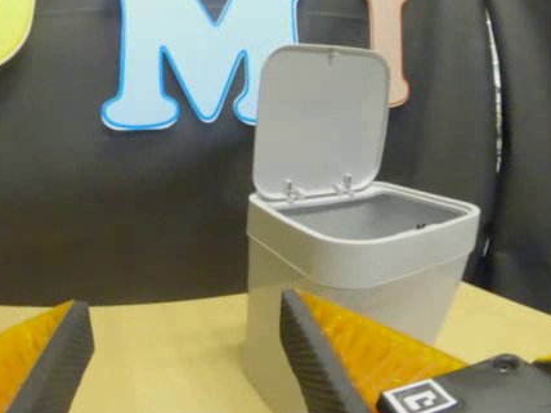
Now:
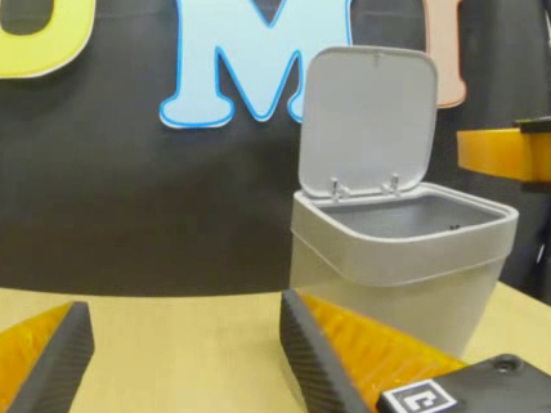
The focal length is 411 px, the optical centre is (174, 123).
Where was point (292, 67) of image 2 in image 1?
[239, 66]
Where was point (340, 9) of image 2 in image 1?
[286, 9]
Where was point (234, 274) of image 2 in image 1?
[184, 281]
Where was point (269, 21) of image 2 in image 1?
[215, 19]
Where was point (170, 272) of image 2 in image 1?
[117, 280]
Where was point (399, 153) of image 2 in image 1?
[353, 153]
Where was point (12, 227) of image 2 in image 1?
out of view
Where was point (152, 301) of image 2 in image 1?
[101, 311]
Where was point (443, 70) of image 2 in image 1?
[392, 69]
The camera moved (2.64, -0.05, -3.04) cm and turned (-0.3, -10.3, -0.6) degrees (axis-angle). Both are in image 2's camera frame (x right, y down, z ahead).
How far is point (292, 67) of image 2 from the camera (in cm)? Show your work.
Match in image 1: (239, 66)
Lens distortion: too large to triangulate
Depth by eye ≈ 74.7 cm
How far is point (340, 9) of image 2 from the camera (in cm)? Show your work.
Match in image 1: (286, 9)
Lens distortion: too large to triangulate
Depth by eye ≈ 74.8 cm
